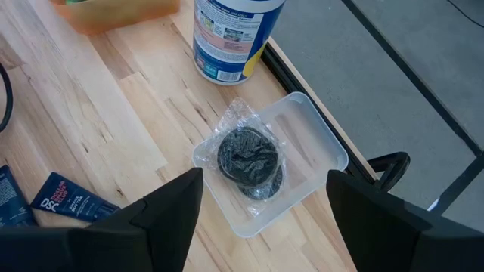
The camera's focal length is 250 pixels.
- In which lateral direction, left or right, does the orange bin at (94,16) sit relative to the gripper?
- left
- Before approaching the dark navy blue small tube at (63,199), how far must I move horizontally and vertically to be lined up in mm?
- left by 232 millimetres, then down by 121 millimetres
- How far to go forward till I'm level with the dark navy blue small tube at (63,199) in mm?
- roughly 158 millimetres
- in my own camera frame should I move up or down so I'm pointing straight at the orange bin
- up
- How far ahead of your fingertips is the orange bin, counting only the way the gripper faces in mm?
- roughly 294 millimetres
